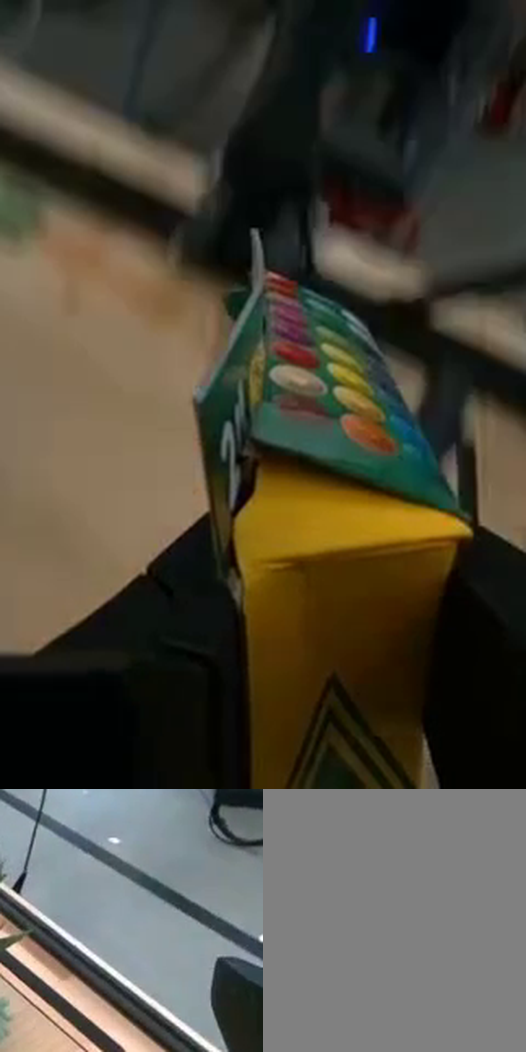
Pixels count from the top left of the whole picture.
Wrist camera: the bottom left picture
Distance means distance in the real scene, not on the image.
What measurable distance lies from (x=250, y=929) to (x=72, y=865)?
0.692 meters

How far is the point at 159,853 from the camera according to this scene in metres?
2.250

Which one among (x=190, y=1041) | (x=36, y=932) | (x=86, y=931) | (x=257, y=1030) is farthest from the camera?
(x=86, y=931)

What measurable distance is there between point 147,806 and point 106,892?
662 mm

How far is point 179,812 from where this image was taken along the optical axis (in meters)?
2.488

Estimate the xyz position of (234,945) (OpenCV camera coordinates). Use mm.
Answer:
(322, 79, 1893)

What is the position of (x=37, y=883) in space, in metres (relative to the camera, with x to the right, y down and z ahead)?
(-0.358, -0.140, 2.026)

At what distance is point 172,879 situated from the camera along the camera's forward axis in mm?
2129

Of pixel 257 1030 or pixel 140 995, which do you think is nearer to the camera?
pixel 257 1030

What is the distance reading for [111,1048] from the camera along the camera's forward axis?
1.140ft

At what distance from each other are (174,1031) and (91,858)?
1.663m

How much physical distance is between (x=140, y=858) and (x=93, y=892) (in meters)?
0.294

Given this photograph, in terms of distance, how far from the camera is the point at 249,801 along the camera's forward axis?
243.2cm

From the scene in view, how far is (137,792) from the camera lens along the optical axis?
2.600 m

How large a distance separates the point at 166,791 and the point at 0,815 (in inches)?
31.72

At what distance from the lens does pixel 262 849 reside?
7.613ft

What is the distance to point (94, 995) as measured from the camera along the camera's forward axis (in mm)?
606

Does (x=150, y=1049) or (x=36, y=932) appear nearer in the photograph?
(x=150, y=1049)

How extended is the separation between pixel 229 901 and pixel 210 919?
5.28 inches

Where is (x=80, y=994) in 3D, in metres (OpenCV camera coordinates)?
(-0.059, 0.083, 0.605)

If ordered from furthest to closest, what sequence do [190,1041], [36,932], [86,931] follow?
[86,931]
[36,932]
[190,1041]

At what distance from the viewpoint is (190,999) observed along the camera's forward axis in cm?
170.6
